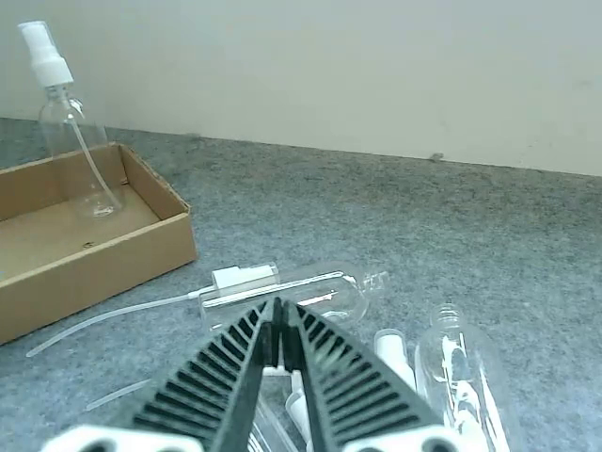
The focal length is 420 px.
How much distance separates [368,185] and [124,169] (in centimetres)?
22.6

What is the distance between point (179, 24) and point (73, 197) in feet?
0.668

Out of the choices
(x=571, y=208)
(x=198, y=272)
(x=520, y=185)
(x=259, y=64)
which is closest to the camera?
(x=198, y=272)

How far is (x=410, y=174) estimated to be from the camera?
0.409 m

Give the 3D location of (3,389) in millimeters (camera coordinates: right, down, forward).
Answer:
(-167, 88, 228)

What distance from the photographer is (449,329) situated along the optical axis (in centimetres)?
25.9

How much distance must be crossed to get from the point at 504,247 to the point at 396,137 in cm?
16.7

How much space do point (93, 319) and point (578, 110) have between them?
423mm

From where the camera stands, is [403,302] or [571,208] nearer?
[403,302]

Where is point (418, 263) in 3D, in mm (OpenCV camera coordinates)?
(77, 27, 308)

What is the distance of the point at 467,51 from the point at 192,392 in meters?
0.378

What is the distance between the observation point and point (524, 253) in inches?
12.39

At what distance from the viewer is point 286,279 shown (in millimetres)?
295

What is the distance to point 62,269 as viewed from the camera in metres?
0.249

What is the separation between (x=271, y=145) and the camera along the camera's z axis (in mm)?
467

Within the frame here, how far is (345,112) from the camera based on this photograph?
0.433 metres

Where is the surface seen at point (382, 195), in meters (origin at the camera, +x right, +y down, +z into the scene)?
(0.064, -0.028, 0.382)

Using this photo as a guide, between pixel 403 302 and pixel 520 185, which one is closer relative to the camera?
pixel 403 302

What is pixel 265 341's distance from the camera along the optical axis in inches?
4.60

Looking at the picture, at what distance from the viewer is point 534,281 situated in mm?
292

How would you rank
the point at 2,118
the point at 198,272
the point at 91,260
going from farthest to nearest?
the point at 2,118 > the point at 198,272 > the point at 91,260

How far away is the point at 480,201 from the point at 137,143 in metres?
0.365
